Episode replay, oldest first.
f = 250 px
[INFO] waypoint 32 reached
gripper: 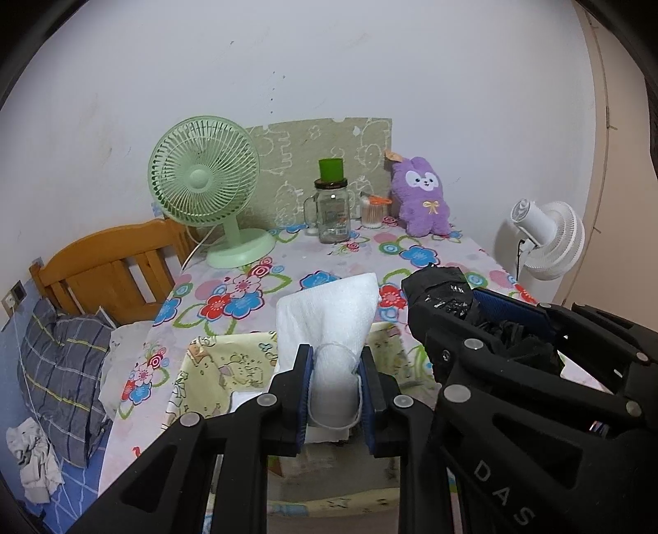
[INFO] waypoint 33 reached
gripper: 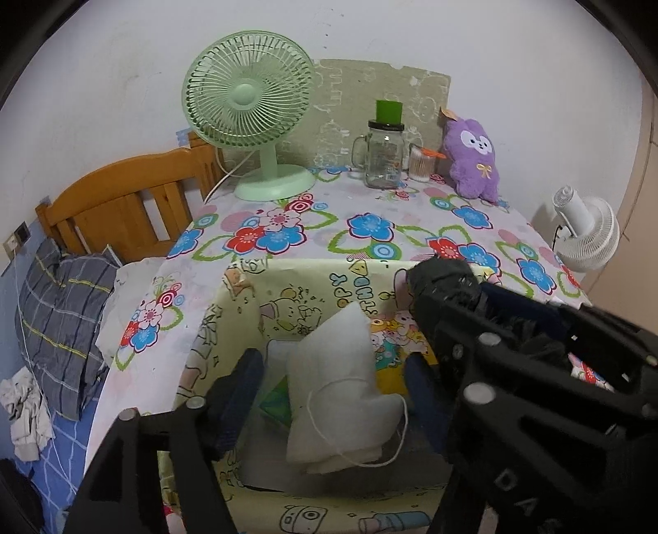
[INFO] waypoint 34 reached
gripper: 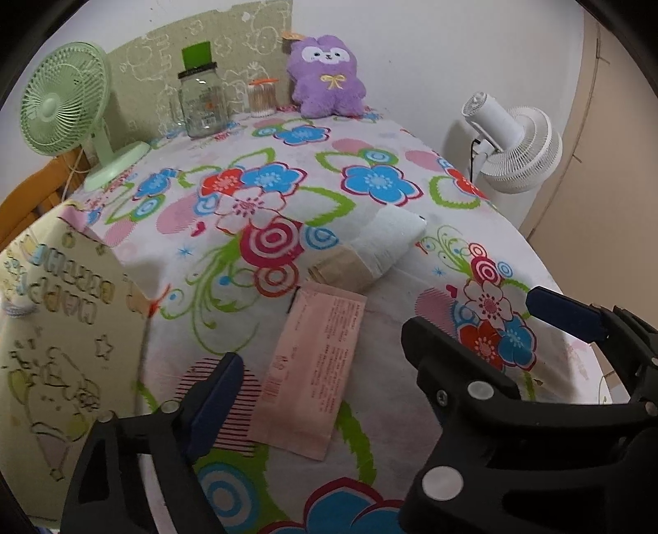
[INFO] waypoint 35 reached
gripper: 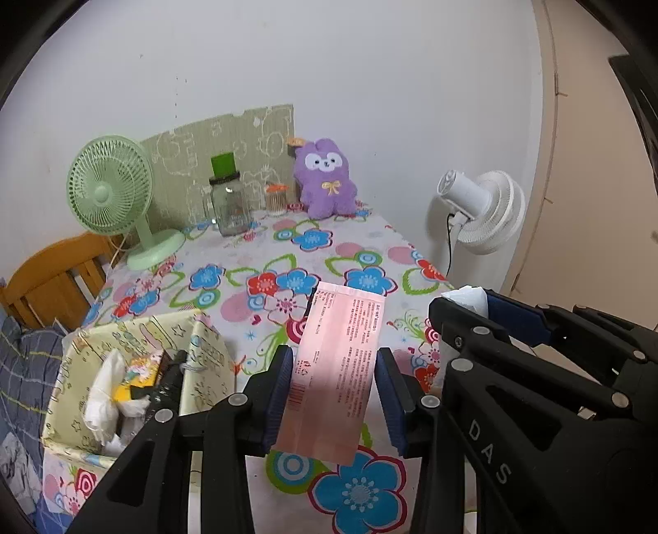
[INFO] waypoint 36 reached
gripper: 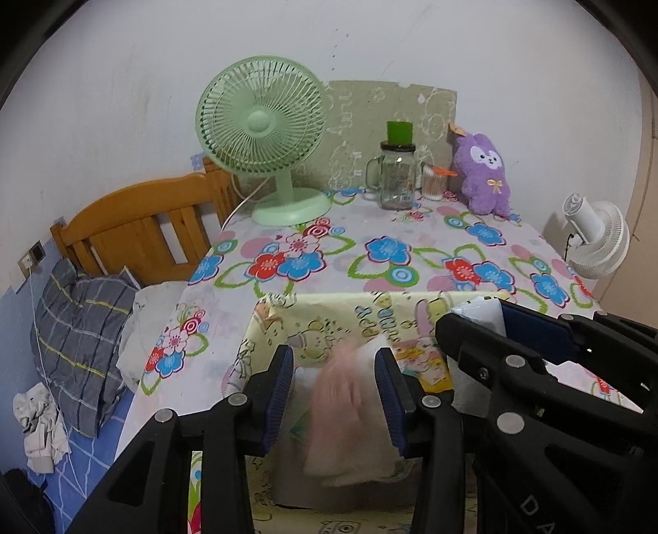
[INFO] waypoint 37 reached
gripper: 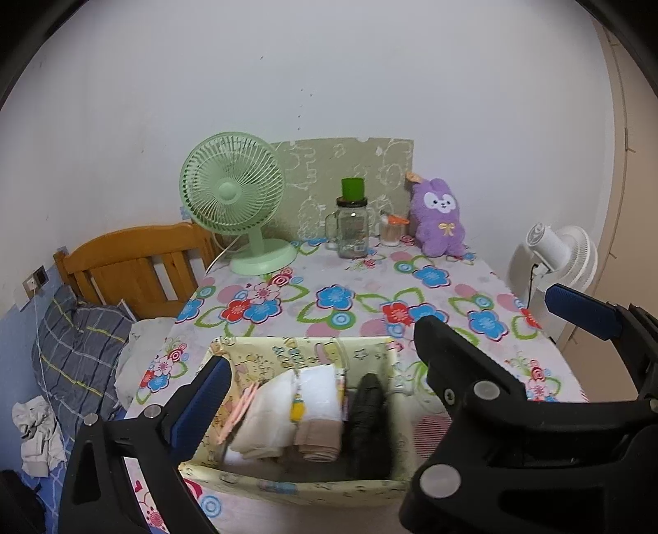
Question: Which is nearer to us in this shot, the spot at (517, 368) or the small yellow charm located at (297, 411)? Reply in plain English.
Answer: In the comparison between the spot at (517, 368) and the small yellow charm located at (297, 411), the closer to the camera is the small yellow charm located at (297, 411).

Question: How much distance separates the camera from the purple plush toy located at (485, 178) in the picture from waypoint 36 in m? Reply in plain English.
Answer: The scene depth at the purple plush toy located at (485, 178) in the picture from waypoint 36 is 0.458m.

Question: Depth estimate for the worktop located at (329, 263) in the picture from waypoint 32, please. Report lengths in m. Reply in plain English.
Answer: The camera sees the worktop located at (329, 263) in the picture from waypoint 32 at a depth of 0.507m.

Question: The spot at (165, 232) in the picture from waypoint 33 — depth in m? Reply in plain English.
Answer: The camera sees the spot at (165, 232) in the picture from waypoint 33 at a depth of 0.668m.

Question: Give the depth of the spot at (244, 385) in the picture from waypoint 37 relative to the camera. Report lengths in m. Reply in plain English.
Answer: The depth of the spot at (244, 385) in the picture from waypoint 37 is 0.294m.

